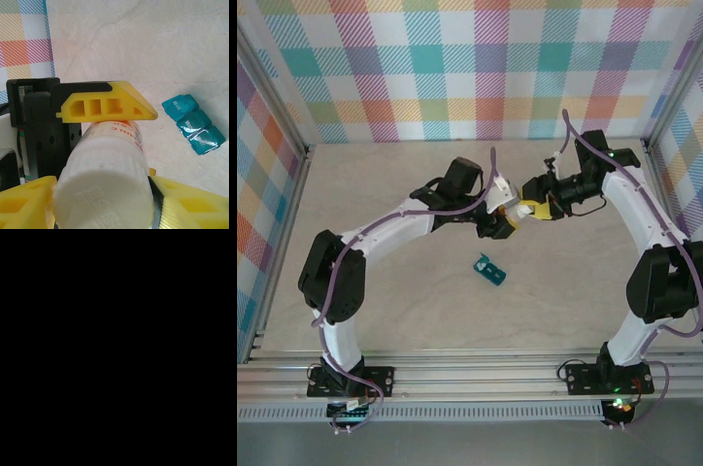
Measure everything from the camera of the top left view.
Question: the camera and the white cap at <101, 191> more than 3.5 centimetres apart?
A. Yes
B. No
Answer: A

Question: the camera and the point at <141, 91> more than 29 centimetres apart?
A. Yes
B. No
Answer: A

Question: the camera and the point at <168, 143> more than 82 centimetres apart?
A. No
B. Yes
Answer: A

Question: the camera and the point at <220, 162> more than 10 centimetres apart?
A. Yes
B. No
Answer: A

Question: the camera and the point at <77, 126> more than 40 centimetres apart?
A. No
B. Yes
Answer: A

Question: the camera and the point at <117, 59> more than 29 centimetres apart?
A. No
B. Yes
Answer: B

